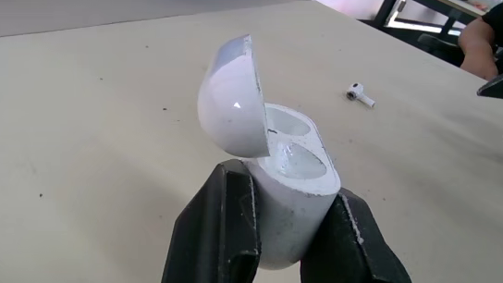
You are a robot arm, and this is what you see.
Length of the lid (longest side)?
2.3 cm
